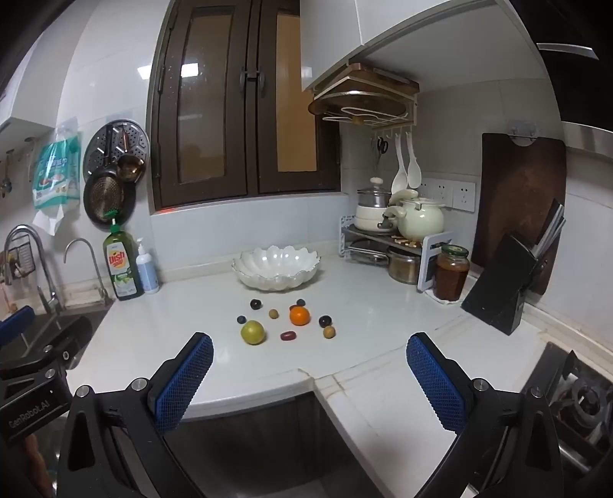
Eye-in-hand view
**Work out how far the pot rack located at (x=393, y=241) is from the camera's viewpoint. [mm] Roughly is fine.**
710 millimetres.

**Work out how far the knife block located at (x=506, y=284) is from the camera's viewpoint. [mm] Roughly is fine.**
408 millimetres.

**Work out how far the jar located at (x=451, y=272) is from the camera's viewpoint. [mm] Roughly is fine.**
550 millimetres.

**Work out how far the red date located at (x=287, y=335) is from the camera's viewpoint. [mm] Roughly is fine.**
473 millimetres.

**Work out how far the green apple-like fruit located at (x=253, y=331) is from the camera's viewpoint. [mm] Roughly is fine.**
448 millimetres.

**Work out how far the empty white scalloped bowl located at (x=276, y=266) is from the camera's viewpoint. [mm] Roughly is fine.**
842 millimetres.

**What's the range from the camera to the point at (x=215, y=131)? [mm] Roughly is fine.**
737 millimetres.

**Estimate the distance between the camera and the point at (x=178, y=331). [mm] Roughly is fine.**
485 millimetres.

